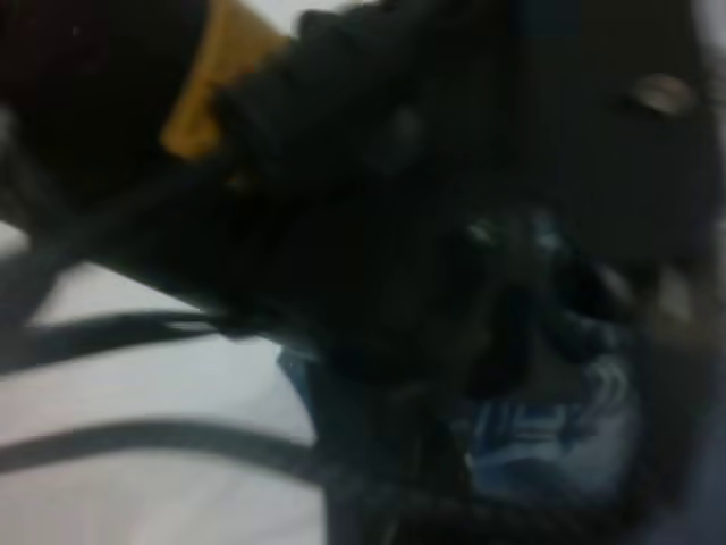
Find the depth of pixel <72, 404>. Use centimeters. 51.0
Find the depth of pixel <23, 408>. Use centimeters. 52.5
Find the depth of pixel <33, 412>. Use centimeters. 52.0
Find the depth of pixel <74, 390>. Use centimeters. 51.4
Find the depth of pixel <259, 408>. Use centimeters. 45.6
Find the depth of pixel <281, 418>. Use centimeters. 44.8
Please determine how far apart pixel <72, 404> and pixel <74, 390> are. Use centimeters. 1.1
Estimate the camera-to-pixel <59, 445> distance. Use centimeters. 50.2
